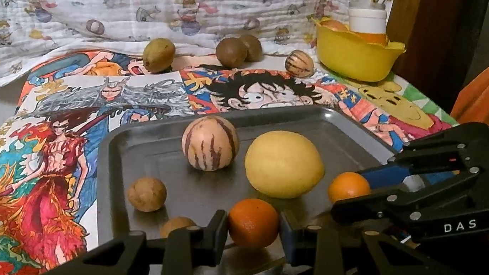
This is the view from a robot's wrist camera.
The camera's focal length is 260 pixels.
The segment joining the metal tray seen at column 135, row 151 and the yellow bowl seen at column 358, row 59 has a length of 431 mm.
The yellow bowl appears at a camera distance of 465 mm.
The span of the striped fruit seen at column 210, row 141 from edge to edge is 50 mm.
From the look of it, the metal tray is 246 mm from the camera.
